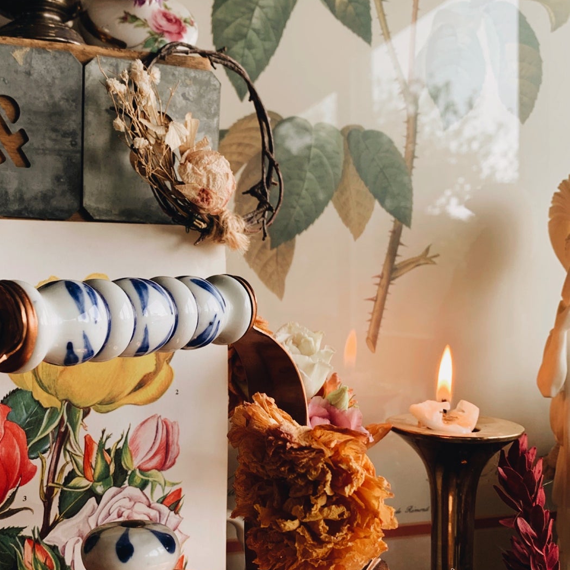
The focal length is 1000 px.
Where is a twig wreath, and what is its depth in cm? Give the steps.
Position in the image: (192, 158)
Edges: (129, 68), (263, 236)
Apparent span = √((263 - 129)² + (236 - 68)²) = 215 px
Real span ≈ 10.7 cm
Depth = focal length × real span / apparent span = 1000 × 10.7 / 215 = 49.8 cm
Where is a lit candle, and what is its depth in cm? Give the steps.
Position in the image: (444, 405)
Edges: (446, 346), (451, 434)
Apparent span = √((451 - 446)² + (434 - 346)²) = 88 px
Real span ≈ 5.3 cm
Depth = focal length × real span / apparent span = 1000 × 5.3 / 88 = 60.2 cm
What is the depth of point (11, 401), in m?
0.504
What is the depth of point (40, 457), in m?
0.510
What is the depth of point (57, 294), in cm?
35.5
